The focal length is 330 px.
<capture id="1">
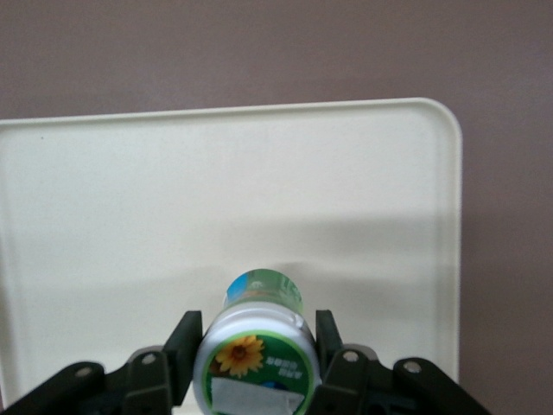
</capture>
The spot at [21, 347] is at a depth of 29.1 cm.
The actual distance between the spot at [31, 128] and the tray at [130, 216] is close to 10.7 cm.
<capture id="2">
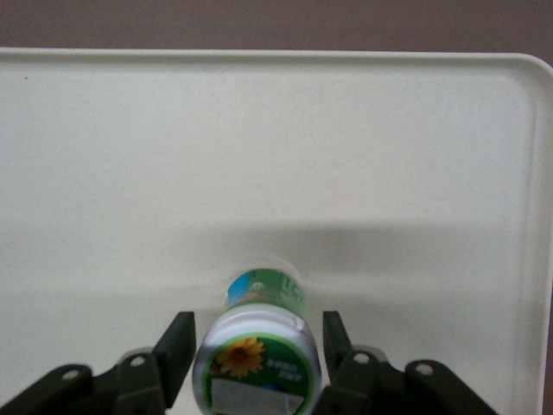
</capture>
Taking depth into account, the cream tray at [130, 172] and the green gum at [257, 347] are 14.1 cm apart.
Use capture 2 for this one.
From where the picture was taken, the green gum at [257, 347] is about 13.3 cm away.
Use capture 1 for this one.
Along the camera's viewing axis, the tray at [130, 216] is 27.6 cm out.
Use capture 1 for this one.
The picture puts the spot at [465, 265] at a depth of 27.8 cm.
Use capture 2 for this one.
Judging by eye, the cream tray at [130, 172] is 21.2 cm from the camera.
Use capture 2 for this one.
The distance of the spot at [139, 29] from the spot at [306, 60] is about 10.5 cm.
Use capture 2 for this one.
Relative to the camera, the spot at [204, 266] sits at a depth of 21.8 cm.
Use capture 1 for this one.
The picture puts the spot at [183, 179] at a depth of 27.2 cm.
